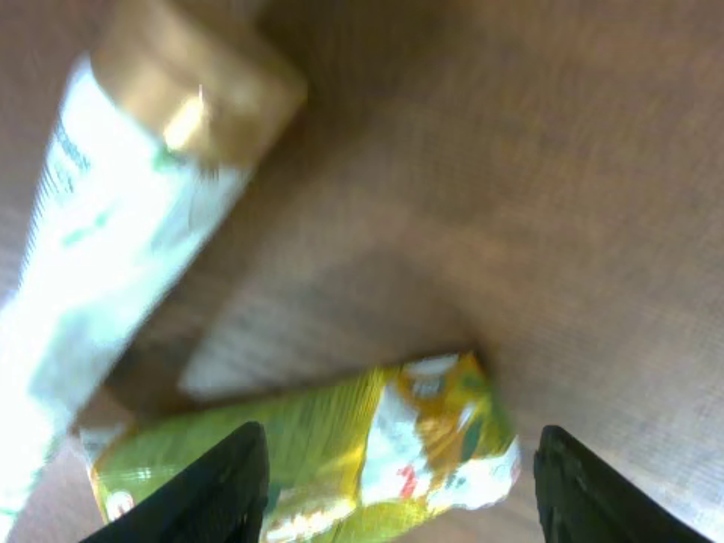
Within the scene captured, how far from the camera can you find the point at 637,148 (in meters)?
0.126

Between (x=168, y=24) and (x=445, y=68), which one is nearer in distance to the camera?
(x=168, y=24)

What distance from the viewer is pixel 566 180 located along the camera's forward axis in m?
0.134

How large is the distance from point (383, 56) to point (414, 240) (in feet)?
0.184

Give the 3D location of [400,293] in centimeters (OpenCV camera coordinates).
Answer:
(1.3, 0.7, 15.9)

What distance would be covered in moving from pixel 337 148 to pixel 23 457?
14.7 cm

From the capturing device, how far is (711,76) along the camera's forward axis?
0.384ft

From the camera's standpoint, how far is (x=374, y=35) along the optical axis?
146 mm

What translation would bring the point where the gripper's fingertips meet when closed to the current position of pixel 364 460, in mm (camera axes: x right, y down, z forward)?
(-6, 17, 38)

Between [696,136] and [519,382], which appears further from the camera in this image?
[519,382]

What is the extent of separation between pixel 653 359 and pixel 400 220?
85 millimetres

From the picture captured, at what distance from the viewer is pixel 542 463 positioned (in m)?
0.089

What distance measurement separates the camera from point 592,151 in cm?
13.0

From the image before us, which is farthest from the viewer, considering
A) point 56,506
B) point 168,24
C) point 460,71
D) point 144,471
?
point 56,506

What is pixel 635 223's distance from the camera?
5.10 inches

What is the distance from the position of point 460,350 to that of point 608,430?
0.050 m

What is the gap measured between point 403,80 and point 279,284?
0.260ft

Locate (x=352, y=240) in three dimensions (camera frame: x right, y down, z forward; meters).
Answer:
(-0.003, -0.010, 0.161)

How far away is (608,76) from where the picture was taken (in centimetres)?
12.6

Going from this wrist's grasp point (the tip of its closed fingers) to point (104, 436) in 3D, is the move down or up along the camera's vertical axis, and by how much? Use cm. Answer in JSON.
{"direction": "down", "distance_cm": 3.7}

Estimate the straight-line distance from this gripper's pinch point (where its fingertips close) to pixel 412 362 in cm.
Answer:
6.7

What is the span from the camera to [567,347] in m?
0.143

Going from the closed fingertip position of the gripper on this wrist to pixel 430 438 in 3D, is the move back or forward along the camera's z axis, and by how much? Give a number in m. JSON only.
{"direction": "forward", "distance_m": 0.035}

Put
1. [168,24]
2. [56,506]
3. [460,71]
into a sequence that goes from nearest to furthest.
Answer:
[168,24]
[460,71]
[56,506]

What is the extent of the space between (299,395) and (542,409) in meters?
0.081

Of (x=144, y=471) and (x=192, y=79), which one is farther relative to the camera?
(x=144, y=471)

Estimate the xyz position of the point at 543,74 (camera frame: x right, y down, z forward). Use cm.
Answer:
(5.0, -5.4, 13.1)
